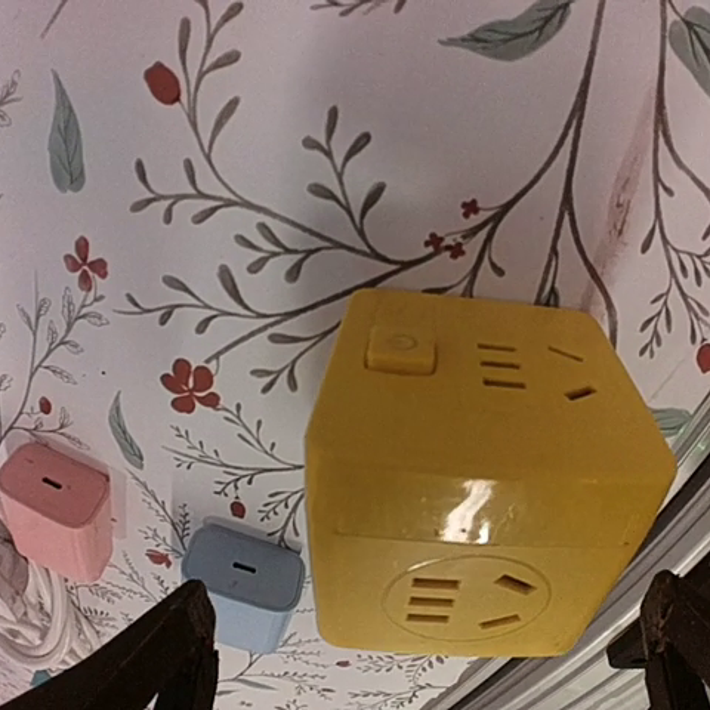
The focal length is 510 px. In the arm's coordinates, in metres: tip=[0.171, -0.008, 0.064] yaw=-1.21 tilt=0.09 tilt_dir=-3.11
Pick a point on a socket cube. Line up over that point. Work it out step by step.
Socket cube: at (487, 474)
Where the gripper would land: (428, 612)
Offset right in the image ~ 0.008 m
Offset up in the image ~ 0.042 m
Image right, in the arm's axes = (cos(yaw), sin(yaw)) = (cos(-1.21), sin(-1.21)) = (0.353, -0.936)
Image up, in the arm's axes = (-sin(yaw), cos(yaw)) = (0.936, 0.353)
Move = offset right * image right + offset up * image up = 0.008 * (0.353, -0.936) + 0.042 * (0.936, 0.353) = (0.042, 0.007) m
Goal = tip + move = (0.171, -0.008) + (0.042, 0.007) = (0.213, -0.001) m
Length of the move = sqrt(0.042**2 + 0.007**2) = 0.043 m
Lined up before the move (within 0.02 m)? 0.043 >= 0.02, so no
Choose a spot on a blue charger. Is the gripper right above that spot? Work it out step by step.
Blue charger: at (243, 585)
Where the gripper would land: (428, 612)
Offset right in the image ~ -0.063 m
Offset up in the image ~ -0.049 m (measured in the arm's xy plane; from this camera angle, the point appears above the landing spot)
Image right, in the arm's axes = (cos(yaw), sin(yaw)) = (cos(-1.21), sin(-1.21)) = (0.353, -0.936)
Image up, in the arm's axes = (-sin(yaw), cos(yaw)) = (0.936, 0.353)
Move = offset right * image right + offset up * image up = -0.063 * (0.353, -0.936) + (-0.049) * (0.936, 0.353) = (-0.068, 0.042) m
Goal = tip + move = (0.171, -0.008) + (-0.068, 0.042) = (0.103, 0.034) m
Length of the move = sqrt((-0.068)**2 + 0.042**2) = 0.080 m
Lined up (within 0.02 m)? 0.080 >= 0.02, so no
